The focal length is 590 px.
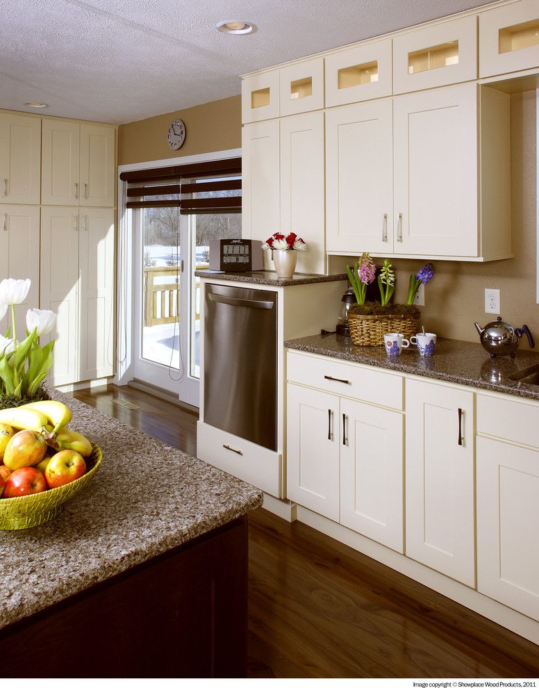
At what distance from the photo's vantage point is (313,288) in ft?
10.3

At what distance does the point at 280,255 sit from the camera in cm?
317

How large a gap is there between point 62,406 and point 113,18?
7.02 ft

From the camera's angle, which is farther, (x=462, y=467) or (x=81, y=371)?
(x=81, y=371)

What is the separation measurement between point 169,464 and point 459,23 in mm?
2244

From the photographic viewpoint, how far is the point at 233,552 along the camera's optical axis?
4.36 ft

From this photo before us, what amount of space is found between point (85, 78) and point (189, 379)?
239cm

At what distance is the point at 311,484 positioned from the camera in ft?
9.65

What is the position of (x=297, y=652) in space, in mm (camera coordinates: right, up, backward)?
(101, -1104, -2104)

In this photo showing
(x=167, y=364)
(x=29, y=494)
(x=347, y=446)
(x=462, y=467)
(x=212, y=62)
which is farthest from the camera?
(x=167, y=364)

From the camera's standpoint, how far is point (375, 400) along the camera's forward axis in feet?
8.51

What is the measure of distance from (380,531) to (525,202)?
164 centimetres

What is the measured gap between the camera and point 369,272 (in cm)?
290

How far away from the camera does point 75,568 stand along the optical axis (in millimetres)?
1073

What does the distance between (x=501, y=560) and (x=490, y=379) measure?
2.21 feet

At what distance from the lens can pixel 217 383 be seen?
11.3ft

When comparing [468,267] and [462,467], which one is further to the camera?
[468,267]

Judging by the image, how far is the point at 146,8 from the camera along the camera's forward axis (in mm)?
2580

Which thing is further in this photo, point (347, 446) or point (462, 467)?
point (347, 446)

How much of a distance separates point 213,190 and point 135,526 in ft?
11.5

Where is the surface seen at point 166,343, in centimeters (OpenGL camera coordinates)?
(-92, 0, -524)

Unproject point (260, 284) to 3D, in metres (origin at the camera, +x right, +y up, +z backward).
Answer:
(-0.05, 0.31, -3.08)

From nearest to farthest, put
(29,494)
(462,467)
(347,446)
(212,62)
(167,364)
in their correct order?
1. (29,494)
2. (462,467)
3. (347,446)
4. (212,62)
5. (167,364)
